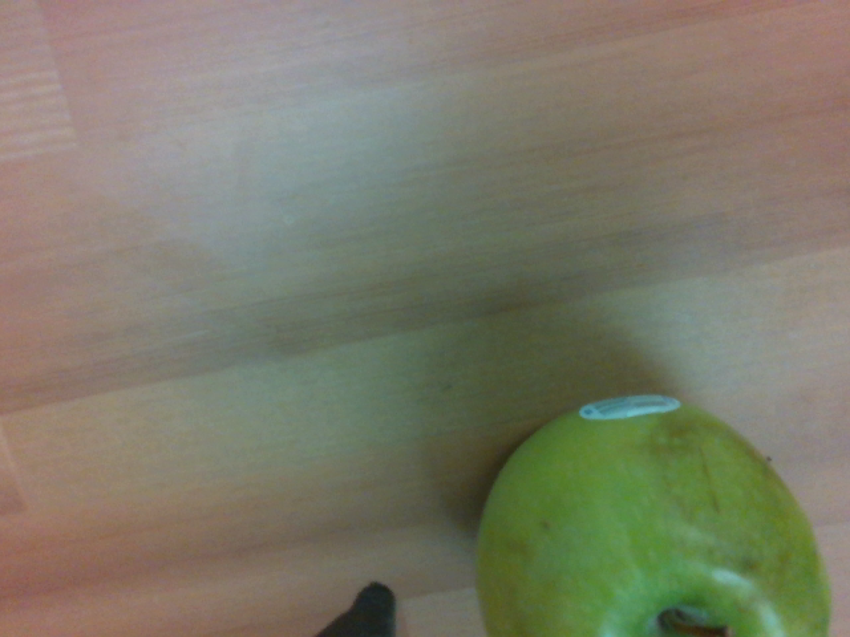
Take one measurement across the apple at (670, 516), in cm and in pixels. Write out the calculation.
Physical size: about 5.9 cm
Endpoints: (482, 516), (805, 516)
Size in the image = 805 - 482 = 323 px
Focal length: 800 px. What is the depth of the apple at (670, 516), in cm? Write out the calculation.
Distance = focal length * physical size / size in the image = 800 * 5.9 / 323 = 14.6 cm
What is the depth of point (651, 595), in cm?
13.4
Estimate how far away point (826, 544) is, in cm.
19.6
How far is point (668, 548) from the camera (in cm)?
13.5
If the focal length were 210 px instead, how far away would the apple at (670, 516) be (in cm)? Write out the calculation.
Distance = focal length * physical size / size in the image = 210 * 5.9 / 323 = 3.8 cm
